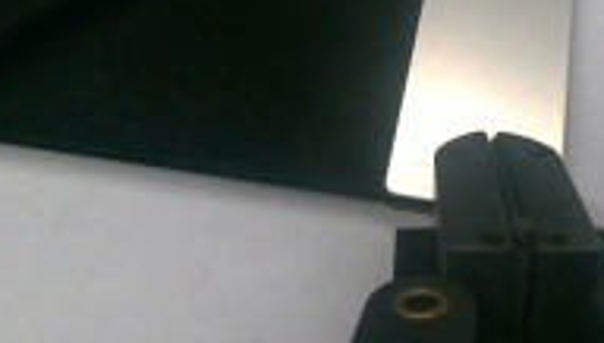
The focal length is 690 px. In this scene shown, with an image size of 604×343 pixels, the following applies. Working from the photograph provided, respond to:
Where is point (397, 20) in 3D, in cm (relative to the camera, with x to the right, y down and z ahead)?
(1.9, -3.0, 13.2)

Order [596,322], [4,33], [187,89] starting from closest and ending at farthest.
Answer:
[596,322] → [187,89] → [4,33]

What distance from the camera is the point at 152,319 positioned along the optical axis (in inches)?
4.47

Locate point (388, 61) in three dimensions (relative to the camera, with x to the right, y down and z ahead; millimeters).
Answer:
(16, -20, 125)

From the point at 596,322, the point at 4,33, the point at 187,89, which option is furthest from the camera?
the point at 4,33

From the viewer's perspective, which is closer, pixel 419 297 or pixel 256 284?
pixel 419 297

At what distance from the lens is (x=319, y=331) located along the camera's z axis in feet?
0.36

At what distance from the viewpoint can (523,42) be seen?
0.420 feet

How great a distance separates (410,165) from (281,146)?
24 millimetres

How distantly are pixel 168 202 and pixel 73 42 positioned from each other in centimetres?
3.0

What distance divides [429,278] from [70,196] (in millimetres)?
75

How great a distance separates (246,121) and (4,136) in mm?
42

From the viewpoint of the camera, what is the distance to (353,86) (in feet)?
0.38

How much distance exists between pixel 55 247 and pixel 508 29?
0.295 ft

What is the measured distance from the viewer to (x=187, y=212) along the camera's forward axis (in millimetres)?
121

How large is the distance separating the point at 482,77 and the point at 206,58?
5.0 cm

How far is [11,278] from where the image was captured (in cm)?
12.0

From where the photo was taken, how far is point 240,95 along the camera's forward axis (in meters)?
0.11

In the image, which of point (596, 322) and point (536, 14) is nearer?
point (596, 322)

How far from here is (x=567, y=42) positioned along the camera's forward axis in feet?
0.42

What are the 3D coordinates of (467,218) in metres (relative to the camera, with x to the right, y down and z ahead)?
(0.019, 0.005, 0.077)

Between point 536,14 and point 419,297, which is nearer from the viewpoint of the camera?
point 419,297

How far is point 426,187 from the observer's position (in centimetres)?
10.4
